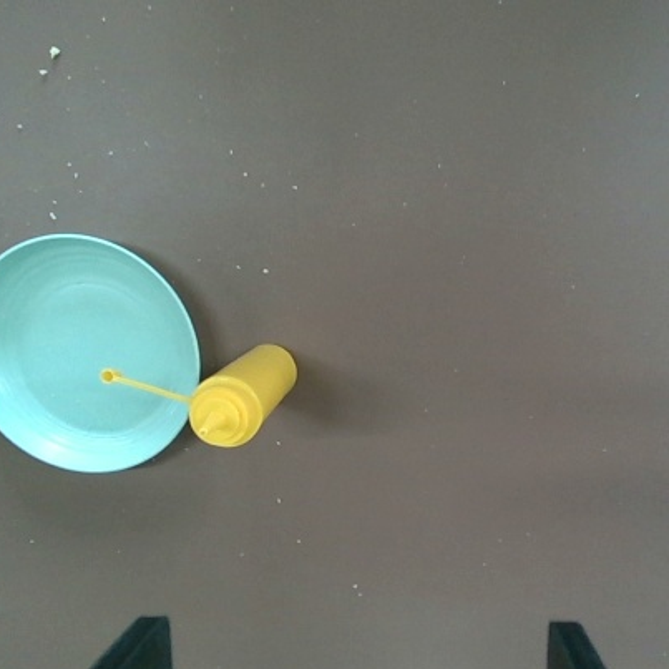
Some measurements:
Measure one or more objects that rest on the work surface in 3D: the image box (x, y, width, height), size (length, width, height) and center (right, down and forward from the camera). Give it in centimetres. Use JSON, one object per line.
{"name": "yellow squeeze bottle", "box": [189, 344, 108, 103], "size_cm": [4.7, 4.4, 15.9], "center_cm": [-5.8, 3.8, 47.9]}

